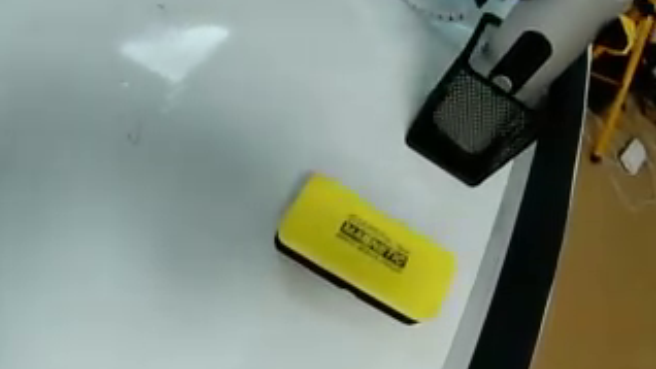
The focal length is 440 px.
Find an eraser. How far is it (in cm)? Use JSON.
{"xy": [366, 248], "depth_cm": 26.4}
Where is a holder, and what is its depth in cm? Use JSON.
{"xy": [489, 112], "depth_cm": 27.6}
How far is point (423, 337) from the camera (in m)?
0.282
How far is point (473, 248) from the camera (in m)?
0.324
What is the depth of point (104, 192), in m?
0.238
